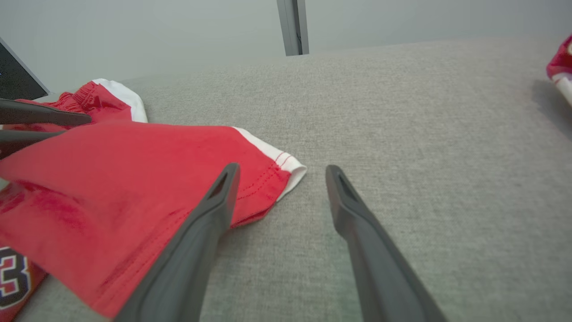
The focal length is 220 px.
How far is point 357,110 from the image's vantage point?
0.577 ft

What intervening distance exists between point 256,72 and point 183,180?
181 millimetres

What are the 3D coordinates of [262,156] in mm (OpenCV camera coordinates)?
(-15, -1, 152)

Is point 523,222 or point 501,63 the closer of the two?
point 523,222

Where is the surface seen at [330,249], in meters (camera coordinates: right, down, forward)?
(0.022, 0.044, 0.105)

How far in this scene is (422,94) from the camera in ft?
0.59

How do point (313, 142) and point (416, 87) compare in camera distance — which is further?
point (416, 87)

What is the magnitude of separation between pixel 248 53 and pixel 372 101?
0.51 m

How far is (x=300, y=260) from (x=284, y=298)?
0.02 metres

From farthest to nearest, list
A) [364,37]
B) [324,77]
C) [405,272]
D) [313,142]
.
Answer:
[364,37] → [324,77] → [313,142] → [405,272]

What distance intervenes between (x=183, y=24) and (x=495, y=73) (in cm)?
66.0

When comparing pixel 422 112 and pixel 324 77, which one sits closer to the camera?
pixel 422 112

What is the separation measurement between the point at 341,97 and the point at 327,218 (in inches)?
4.73

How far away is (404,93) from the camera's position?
185 millimetres

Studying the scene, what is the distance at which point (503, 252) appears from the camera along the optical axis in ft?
0.30

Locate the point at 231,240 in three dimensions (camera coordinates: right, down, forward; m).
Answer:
(-0.028, 0.044, 0.116)

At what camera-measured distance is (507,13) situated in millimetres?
432

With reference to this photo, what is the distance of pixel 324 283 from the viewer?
0.10m

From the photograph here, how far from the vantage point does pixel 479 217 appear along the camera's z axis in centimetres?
10.4

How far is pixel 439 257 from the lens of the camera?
95 mm

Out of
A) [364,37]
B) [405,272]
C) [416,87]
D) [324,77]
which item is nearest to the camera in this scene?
[405,272]

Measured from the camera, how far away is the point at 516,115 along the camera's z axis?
14.7 cm

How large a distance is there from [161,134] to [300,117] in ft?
0.37
